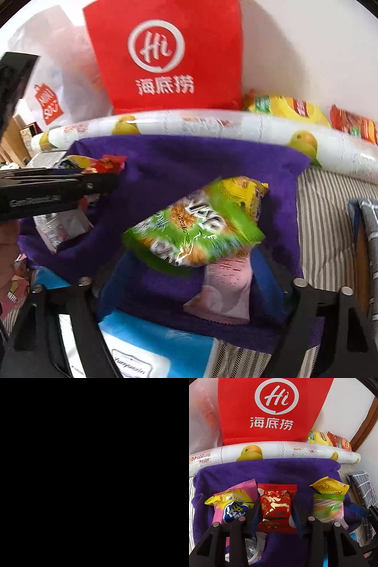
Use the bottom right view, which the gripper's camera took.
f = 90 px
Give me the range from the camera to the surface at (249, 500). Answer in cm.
10.9 cm

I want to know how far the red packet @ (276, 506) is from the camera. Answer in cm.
9.7 cm

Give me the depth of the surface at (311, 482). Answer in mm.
211 mm

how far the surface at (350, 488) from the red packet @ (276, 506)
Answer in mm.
310 mm

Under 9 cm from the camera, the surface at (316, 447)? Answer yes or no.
no

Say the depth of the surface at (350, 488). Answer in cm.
26.2 cm

